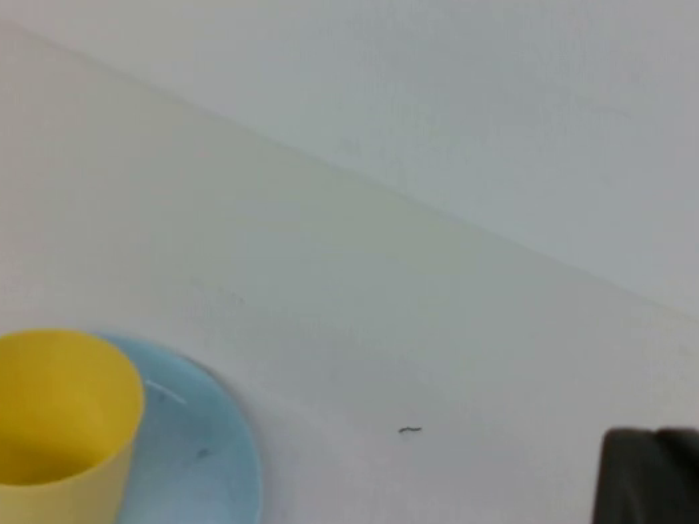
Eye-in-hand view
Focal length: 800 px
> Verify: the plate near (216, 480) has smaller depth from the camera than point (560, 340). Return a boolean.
True
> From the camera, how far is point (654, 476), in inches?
Roughly 3.8 inches.
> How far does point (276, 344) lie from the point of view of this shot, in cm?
Roughly 44.2 centimetres.
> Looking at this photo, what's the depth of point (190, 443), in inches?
Roughly 15.0 inches.
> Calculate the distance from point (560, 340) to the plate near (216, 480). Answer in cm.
Roughly 22.6 centimetres.
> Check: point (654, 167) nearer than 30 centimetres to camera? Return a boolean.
False
